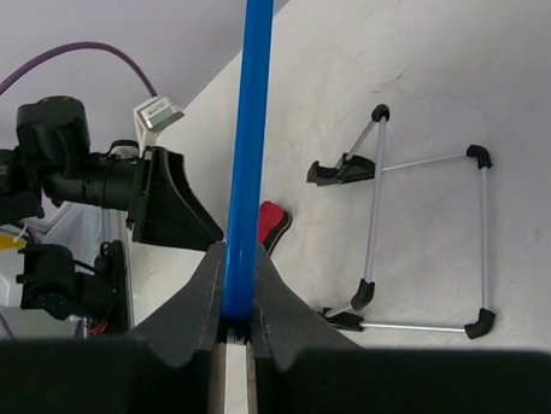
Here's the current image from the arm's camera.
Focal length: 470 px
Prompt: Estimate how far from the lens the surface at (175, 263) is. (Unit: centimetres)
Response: Roughly 64.6 centimetres.

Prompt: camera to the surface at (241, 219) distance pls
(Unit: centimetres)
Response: Roughly 9.1 centimetres.

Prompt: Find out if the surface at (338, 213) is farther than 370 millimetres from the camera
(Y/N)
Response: Y.

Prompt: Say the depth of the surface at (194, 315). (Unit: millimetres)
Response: Roughly 85 millimetres.

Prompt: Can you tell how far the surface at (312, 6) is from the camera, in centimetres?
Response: Roughly 63.8 centimetres.

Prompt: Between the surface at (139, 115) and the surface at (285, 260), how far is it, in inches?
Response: Roughly 8.8 inches.

